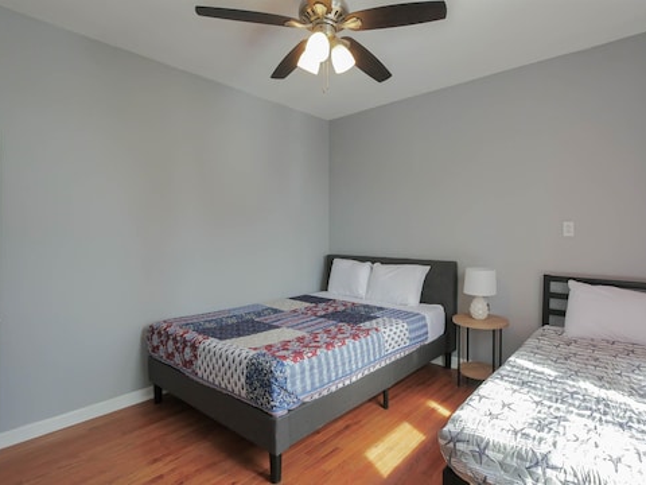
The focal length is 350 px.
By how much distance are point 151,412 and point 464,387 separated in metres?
2.49

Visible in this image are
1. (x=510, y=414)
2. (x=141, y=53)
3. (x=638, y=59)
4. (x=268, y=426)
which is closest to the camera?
(x=510, y=414)

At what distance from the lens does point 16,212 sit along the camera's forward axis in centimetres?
243

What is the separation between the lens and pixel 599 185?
8.25 ft

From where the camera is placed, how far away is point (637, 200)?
236cm

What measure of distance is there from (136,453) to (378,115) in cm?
366

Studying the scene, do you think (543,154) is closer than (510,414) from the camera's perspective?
No

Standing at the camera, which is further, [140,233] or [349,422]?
[140,233]

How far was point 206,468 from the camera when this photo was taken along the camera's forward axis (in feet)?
6.78

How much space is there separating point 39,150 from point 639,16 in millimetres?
4082

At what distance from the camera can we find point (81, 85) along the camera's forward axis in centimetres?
266

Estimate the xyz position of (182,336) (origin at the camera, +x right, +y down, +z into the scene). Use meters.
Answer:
(-0.96, 0.65, 2.54)

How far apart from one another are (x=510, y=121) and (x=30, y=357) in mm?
4038

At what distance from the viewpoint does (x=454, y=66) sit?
292 cm

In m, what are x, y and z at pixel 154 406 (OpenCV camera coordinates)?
(-1.29, 1.27, 2.86)

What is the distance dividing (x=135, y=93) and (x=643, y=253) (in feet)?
13.2

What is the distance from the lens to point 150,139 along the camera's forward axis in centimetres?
299

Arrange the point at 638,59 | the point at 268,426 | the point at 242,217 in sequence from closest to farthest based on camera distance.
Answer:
1. the point at 268,426
2. the point at 638,59
3. the point at 242,217

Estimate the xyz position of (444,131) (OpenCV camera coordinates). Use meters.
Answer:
(1.23, -1.10, 3.40)

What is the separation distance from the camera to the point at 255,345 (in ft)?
7.41

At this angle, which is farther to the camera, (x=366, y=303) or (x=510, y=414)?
(x=366, y=303)

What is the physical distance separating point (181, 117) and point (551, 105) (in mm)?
3126

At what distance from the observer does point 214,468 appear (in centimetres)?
206
